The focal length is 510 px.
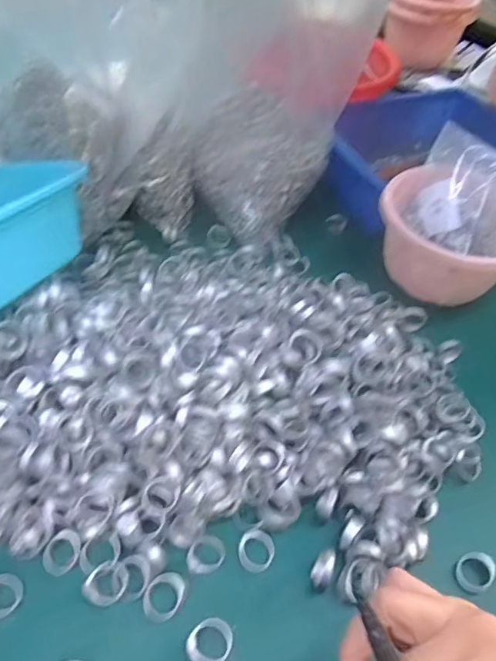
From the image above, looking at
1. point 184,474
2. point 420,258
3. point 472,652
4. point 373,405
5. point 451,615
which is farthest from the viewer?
point 420,258

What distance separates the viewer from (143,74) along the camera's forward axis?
49.9 centimetres

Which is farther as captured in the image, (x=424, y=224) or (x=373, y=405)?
(x=424, y=224)

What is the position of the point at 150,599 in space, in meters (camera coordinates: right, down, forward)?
(-0.064, 0.176, 0.327)

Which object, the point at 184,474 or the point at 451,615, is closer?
the point at 451,615

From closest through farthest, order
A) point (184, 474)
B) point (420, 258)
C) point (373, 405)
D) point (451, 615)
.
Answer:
point (451, 615)
point (184, 474)
point (373, 405)
point (420, 258)

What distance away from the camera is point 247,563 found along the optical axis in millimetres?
344

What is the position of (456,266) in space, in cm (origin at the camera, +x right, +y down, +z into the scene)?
(19.3, -5.9, 47.3)

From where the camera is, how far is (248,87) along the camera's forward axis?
0.604m

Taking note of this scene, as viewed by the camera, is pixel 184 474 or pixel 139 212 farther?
pixel 139 212

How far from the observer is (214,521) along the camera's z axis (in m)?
0.363

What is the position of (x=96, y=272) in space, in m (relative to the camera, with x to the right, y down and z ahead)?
(-0.150, -0.057, 0.514)

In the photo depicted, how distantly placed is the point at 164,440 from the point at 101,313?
0.123 metres

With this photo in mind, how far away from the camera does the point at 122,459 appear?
1.180ft

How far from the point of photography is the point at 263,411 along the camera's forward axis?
0.373 m

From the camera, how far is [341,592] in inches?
13.19

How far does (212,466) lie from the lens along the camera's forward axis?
1.151 ft

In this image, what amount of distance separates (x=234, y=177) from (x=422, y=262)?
8.52 inches

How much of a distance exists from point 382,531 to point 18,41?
841 mm

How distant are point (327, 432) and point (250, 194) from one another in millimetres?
282

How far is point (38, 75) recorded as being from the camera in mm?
527

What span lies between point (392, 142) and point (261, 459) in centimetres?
54.2

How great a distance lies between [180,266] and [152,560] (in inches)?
11.52
